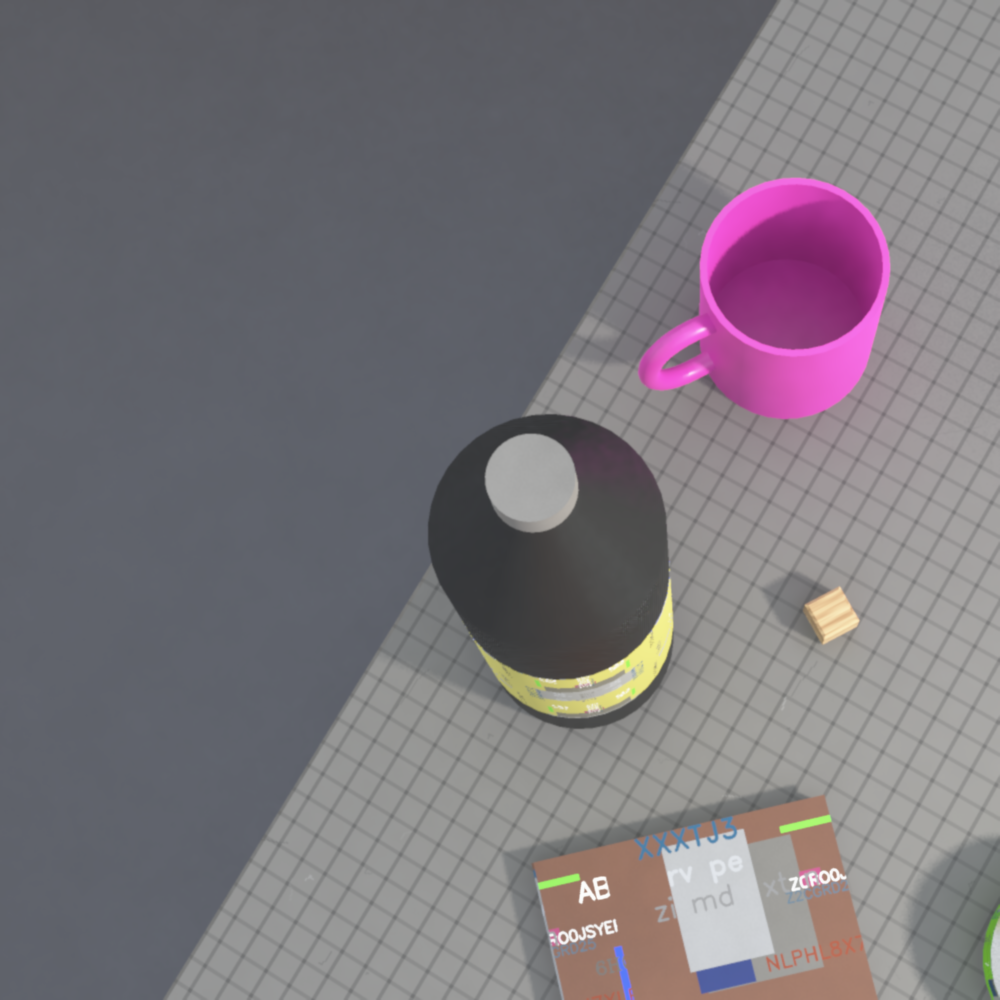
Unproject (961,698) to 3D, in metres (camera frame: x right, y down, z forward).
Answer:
(0.214, 0.092, 0.972)

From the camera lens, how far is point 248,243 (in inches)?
77.50

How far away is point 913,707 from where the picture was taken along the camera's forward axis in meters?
0.973

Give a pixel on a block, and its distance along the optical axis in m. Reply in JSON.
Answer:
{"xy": [830, 615], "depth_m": 0.968}

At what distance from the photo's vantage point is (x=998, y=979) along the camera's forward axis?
2.988ft

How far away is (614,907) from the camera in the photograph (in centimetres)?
95.3

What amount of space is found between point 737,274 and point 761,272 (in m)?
0.012

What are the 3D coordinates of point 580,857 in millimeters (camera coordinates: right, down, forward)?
(37, 163, 960)

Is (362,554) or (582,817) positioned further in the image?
(362,554)

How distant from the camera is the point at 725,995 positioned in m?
0.940

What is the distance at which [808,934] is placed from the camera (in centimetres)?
94.3

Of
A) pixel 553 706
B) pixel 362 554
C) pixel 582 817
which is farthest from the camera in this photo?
pixel 362 554

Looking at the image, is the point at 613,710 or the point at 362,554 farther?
the point at 362,554

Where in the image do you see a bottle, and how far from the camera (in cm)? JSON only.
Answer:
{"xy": [558, 566], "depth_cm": 72.6}

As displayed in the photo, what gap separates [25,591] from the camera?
1.910 m

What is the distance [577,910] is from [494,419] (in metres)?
0.988

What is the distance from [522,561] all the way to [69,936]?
1227 mm

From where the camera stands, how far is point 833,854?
950 mm

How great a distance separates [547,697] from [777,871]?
5.84 inches
